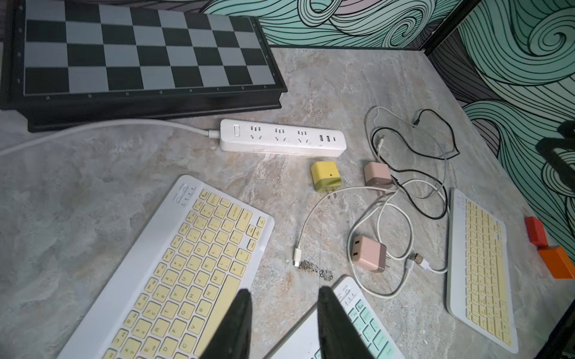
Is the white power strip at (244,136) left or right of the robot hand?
left

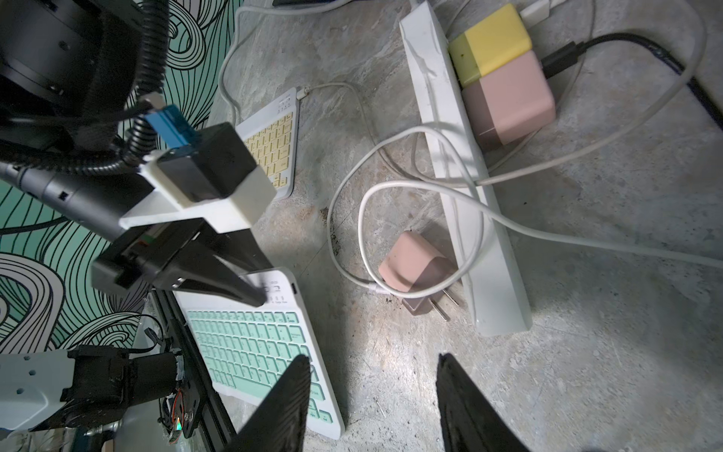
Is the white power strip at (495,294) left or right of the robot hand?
right

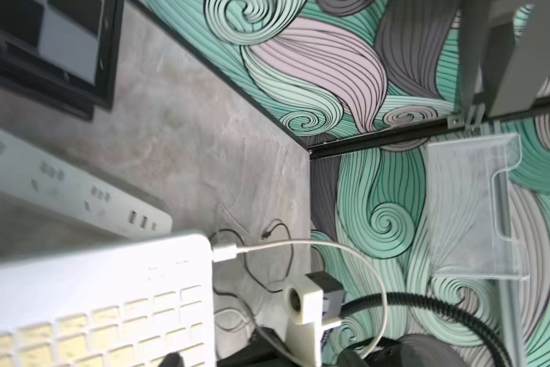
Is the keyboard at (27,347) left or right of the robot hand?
left

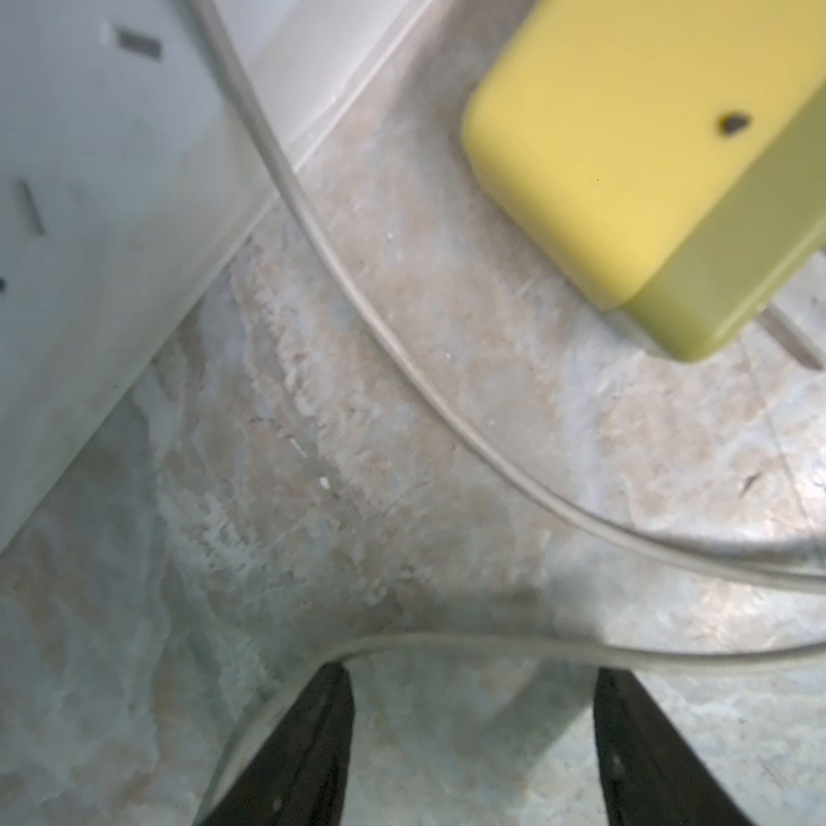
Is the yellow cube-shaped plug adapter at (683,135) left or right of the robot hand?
right

